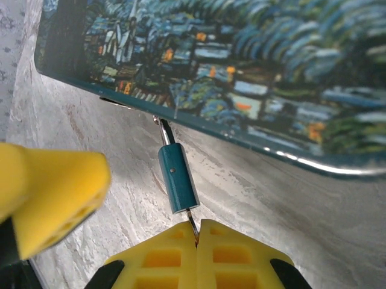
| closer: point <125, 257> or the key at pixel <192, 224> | point <125, 257> |
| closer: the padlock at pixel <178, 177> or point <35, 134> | padlock at pixel <178, 177> |
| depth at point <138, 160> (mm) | 185 |
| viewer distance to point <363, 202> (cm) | 9 |
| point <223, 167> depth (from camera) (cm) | 13 |
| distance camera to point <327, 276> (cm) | 9 |
